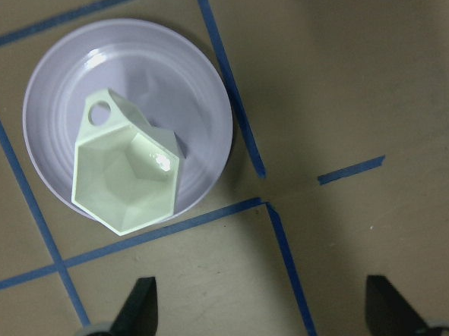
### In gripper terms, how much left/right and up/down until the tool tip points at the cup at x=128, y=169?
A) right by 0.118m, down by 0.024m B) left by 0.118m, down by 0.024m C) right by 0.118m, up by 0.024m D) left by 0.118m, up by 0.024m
D)

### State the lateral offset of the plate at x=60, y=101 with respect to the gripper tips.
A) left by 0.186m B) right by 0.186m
A)

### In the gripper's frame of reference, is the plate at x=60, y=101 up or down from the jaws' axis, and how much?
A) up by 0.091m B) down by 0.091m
A)

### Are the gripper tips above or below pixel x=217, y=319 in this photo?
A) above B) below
A)

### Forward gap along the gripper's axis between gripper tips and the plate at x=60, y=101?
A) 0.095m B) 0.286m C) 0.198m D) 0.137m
C)

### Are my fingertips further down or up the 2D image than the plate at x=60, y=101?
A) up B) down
B)

